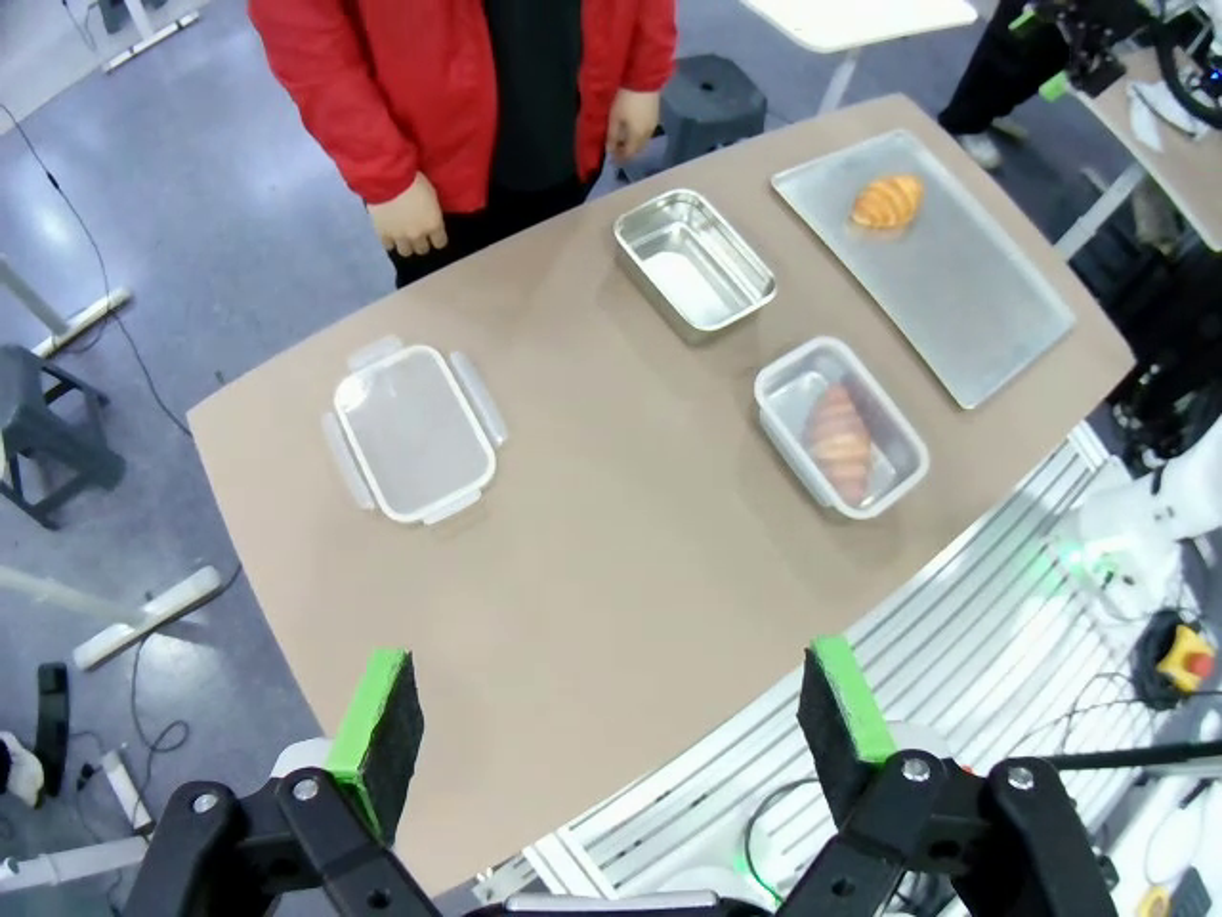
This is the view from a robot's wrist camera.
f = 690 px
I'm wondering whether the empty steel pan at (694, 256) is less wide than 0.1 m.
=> nope
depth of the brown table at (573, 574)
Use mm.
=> roughly 684 mm
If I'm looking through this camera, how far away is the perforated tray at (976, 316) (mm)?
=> roughly 843 mm
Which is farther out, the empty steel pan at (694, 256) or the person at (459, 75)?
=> the empty steel pan
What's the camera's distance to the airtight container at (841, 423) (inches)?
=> roughly 28.6 in
